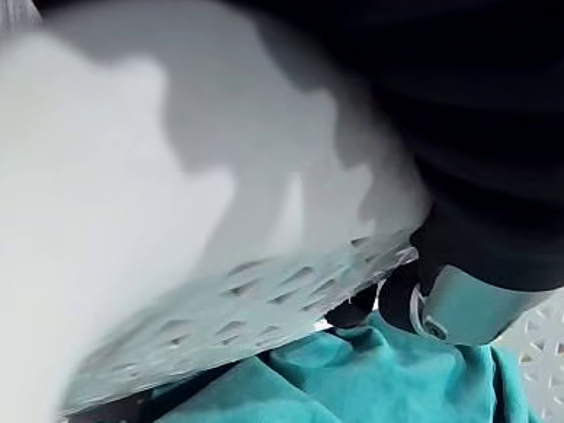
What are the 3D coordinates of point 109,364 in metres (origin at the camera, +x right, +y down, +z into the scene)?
(-0.029, 0.026, 0.074)

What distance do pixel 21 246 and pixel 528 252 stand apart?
66 mm

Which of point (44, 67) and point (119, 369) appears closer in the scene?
point (44, 67)

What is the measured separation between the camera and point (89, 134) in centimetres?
4.8

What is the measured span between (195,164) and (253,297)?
0.029m

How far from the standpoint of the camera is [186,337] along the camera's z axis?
0.270ft

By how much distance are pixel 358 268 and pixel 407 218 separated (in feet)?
0.054

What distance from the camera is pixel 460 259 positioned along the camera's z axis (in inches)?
2.89

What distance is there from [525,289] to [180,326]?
5.9cm

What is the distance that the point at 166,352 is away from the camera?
8.8 centimetres

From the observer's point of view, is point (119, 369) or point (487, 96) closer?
point (487, 96)

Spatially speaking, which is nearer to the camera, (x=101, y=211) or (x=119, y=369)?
(x=101, y=211)

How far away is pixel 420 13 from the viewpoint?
0.049 m

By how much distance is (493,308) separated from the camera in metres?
0.080

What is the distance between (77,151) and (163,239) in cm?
1.2

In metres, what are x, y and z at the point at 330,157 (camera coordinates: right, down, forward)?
(0.007, -0.007, 0.060)

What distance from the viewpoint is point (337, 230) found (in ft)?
0.212

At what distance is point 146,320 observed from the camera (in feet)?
0.198

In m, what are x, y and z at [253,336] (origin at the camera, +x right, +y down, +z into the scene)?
(-0.007, 0.031, 0.106)

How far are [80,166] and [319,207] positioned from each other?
29 millimetres

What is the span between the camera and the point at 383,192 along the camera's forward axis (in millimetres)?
67
